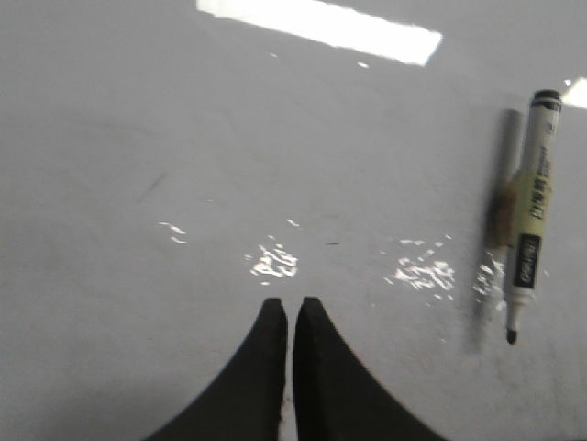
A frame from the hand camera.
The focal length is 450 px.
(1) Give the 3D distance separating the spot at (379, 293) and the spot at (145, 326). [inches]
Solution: ~4.4 inches
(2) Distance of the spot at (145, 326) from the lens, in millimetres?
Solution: It's roughly 192 millimetres from the lens.
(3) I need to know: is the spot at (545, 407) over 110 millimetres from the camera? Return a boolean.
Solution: true
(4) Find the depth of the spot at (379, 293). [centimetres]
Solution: Maybe 22.6 centimetres.
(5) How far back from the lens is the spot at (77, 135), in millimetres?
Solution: 186 millimetres or so.
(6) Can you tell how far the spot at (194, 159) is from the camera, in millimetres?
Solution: About 201 millimetres.
